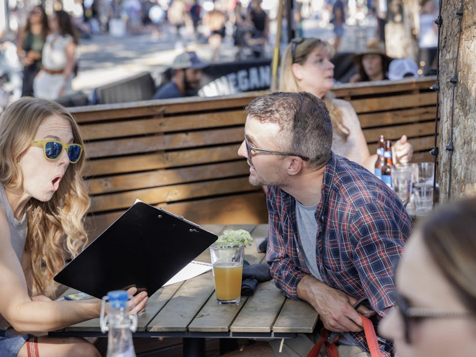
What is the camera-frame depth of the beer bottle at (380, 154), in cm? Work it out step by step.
Edges: (383, 135), (377, 177)
Physical size across the view ≈ 25.1 cm
Size in pixels = √((383 − 377)² + (177 − 135)²) = 42 px
Focal length ≈ 740 px
Distance = focal length × physical size ÷ size in pixels = 740 × 25.1 ÷ 42 = 442.2 cm
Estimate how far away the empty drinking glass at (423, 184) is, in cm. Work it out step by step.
Edges: (424, 162), (422, 212)
Physical size across the view ≈ 28.4 cm
Size in pixels = √((424 − 422)² + (212 − 162)²) = 50 px
Distance = focal length × physical size ÷ size in pixels = 740 × 28.4 ÷ 50 = 420.3 cm
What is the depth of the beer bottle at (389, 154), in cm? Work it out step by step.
Edges: (389, 139), (390, 170)
Physical size across the view ≈ 18.3 cm
Size in pixels = √((390 − 389)² + (170 − 139)²) = 31 px
Distance = focal length × physical size ÷ size in pixels = 740 × 18.3 ÷ 31 = 436.8 cm
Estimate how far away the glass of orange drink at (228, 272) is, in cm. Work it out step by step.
Edges: (227, 242), (227, 303)
Physical size across the view ≈ 23.0 cm
Size in pixels = 303 − 242 = 61 px
Distance = focal length × physical size ÷ size in pixels = 740 × 23.0 ÷ 61 = 279.0 cm
